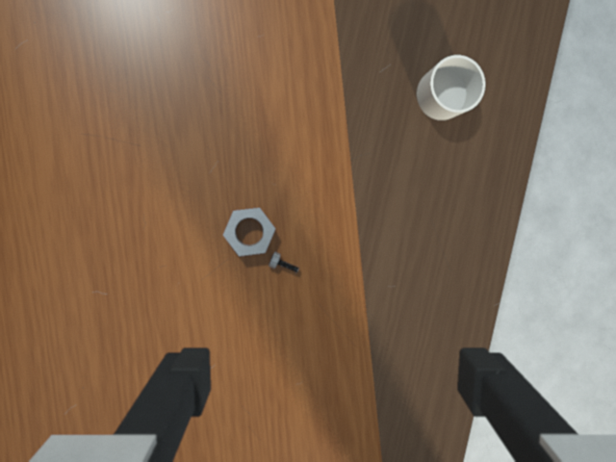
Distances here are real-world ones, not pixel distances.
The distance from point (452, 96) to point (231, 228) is 23.4 cm.
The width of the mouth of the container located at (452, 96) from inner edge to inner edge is 4.4 cm.
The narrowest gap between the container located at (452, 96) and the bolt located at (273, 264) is 18.2 cm.
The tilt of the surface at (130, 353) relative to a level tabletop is 0 deg.
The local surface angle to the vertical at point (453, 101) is 90 deg.
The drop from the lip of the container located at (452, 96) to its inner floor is 3.2 cm.
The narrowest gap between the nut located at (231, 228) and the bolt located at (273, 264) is 0.8 cm.
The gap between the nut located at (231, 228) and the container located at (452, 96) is 17.3 cm.
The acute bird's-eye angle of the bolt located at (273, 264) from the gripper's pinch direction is 23 deg.
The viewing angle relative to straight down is 7 deg.
